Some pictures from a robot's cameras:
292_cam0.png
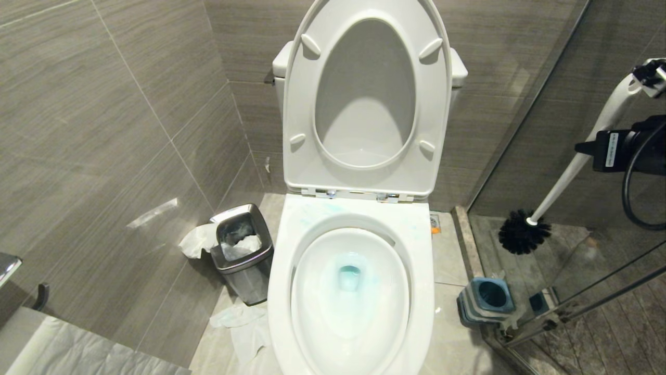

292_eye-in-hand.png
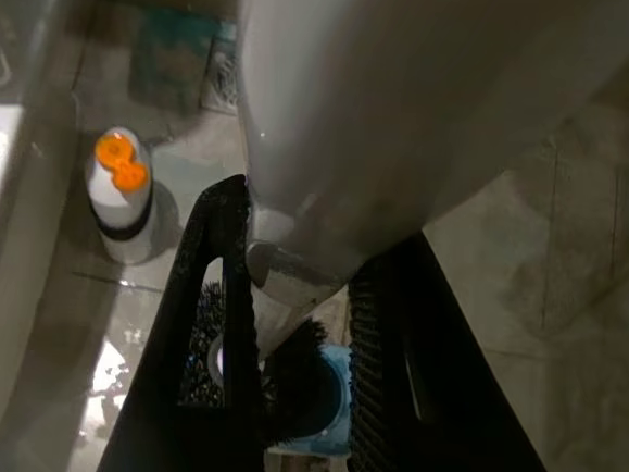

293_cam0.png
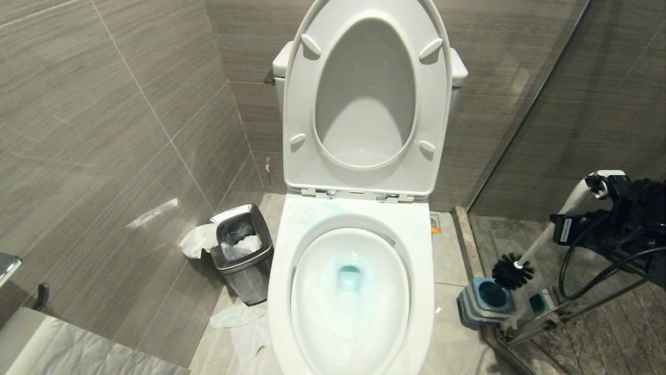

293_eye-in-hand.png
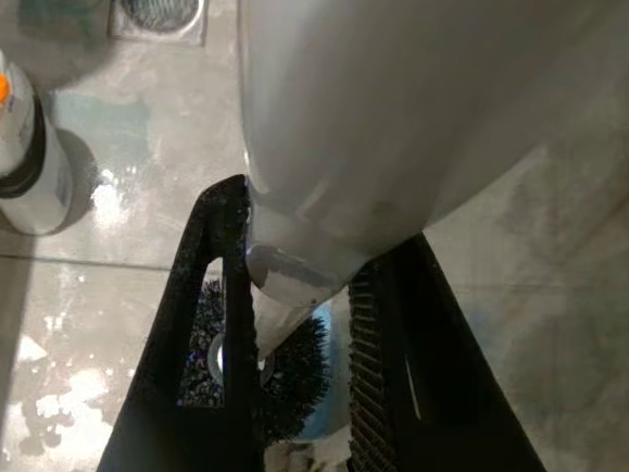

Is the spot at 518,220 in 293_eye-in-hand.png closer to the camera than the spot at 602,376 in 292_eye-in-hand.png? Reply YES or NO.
YES.
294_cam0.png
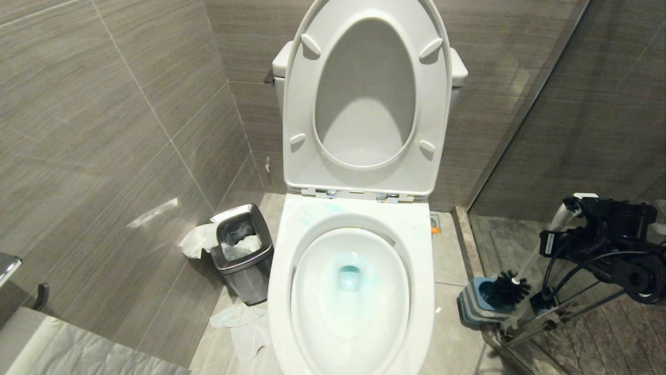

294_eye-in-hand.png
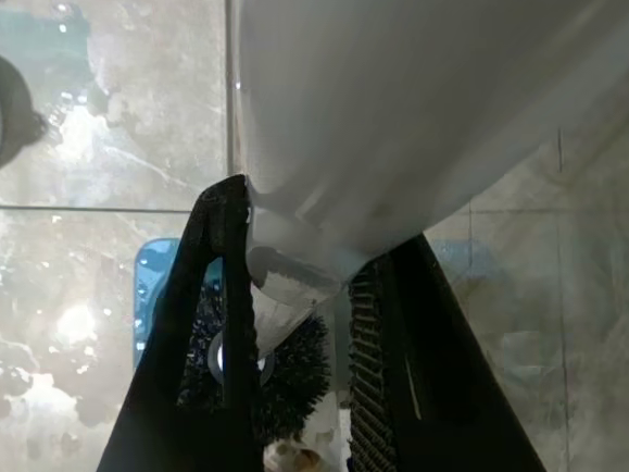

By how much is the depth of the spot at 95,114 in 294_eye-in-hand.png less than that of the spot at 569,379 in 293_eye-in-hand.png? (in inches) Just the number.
5.0
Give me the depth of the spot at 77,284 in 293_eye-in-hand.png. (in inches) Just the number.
25.1
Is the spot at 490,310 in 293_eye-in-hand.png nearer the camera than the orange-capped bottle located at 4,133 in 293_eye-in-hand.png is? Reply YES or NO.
NO.
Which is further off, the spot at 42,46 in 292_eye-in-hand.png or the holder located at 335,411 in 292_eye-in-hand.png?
holder located at 335,411 in 292_eye-in-hand.png
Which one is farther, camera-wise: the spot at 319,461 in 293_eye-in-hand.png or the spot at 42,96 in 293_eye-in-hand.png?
spot at 42,96 in 293_eye-in-hand.png
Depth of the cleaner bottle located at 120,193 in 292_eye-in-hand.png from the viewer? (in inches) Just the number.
23.1
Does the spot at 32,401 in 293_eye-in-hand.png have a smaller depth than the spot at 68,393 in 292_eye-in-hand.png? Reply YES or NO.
YES.
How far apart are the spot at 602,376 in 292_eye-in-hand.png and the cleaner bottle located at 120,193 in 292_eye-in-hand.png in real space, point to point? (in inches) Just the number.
24.8
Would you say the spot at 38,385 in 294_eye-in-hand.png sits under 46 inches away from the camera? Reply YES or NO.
YES.
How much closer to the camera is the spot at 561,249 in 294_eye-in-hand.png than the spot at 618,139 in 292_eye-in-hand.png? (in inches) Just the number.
13.1
